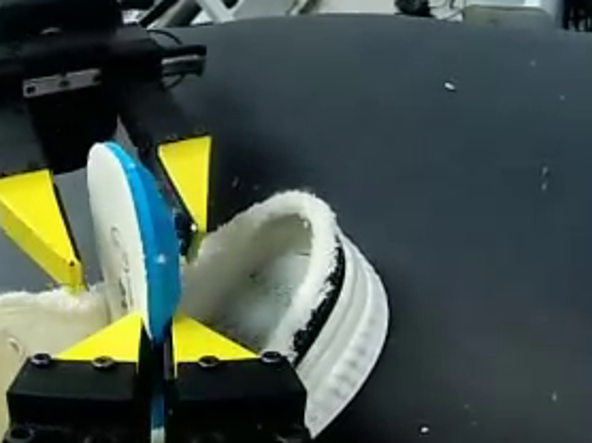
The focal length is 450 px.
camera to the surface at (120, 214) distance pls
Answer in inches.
4.3 in
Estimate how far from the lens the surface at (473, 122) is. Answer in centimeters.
20.4 cm
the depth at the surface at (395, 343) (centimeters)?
16.9 cm
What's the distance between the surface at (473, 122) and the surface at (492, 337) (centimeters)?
10.3 cm
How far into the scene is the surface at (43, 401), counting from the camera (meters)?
0.069 m
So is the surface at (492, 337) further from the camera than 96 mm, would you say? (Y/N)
Y
